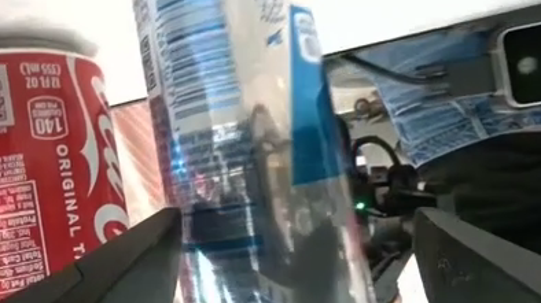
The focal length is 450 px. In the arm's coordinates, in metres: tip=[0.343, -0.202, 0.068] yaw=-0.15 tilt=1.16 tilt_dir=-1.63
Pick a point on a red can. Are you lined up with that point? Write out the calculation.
Red can: at (40, 213)
Going straight down, the gripper lands at: (294, 225)
Offset right in the image ≈ -0.077 m
Offset up in the image ≈ -0.033 m (as if seen from straight overhead; perspective puts the point's pixel above the landing spot)
Image right, in the arm's axes = (cos(yaw), sin(yaw)) = (cos(-0.15), sin(-0.15)) = (0.989, -0.149)
Image up, in the arm's axes = (-sin(yaw), cos(yaw)) = (0.149, 0.989)
Move = offset right · image right + offset up · image up = -0.077 · (0.989, -0.149) + (-0.033) · (0.149, 0.989) = (-0.081, -0.021) m
Target = tip + move = (0.343, -0.202) + (-0.081, -0.021) = (0.262, -0.223) m
Length of the move = √((-0.081)² + (-0.021)²) = 0.084 m
Lined up (within 0.02 m)? 0.084 ≥ 0.02, so no
